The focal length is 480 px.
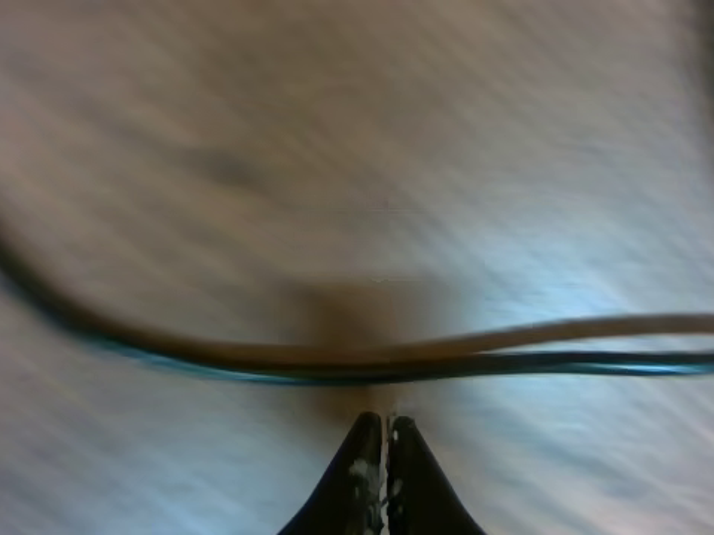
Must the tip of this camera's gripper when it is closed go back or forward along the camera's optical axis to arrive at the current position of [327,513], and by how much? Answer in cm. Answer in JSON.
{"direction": "back", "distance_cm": 3.6}

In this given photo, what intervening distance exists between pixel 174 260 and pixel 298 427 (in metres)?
0.046

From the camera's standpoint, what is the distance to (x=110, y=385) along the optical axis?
11.1 centimetres

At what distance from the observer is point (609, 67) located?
0.103 m

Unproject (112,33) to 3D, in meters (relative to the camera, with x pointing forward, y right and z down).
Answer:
(0.105, -0.051, -0.049)

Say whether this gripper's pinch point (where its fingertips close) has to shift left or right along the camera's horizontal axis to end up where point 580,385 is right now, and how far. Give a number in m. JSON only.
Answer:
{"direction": "right", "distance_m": 0.046}

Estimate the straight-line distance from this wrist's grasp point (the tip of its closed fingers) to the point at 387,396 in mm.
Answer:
16

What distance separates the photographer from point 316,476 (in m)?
0.112

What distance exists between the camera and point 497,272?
0.107 metres

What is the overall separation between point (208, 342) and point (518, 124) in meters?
0.084

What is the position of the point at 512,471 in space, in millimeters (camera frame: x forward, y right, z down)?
(111, 37, 48)

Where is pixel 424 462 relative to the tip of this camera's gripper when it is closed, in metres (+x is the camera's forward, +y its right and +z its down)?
(-0.024, 0.004, -0.005)

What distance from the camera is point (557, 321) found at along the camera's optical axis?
10.8cm

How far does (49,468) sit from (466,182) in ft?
0.373

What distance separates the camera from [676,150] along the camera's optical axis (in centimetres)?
10.4

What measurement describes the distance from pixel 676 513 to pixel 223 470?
0.109 meters

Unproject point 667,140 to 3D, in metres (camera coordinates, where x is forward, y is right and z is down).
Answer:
(0.104, 0.070, -0.029)

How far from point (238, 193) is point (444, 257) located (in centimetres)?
4.7

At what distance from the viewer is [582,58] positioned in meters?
0.103

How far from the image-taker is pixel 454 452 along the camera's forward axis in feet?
0.364

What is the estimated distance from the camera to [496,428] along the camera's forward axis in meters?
0.110
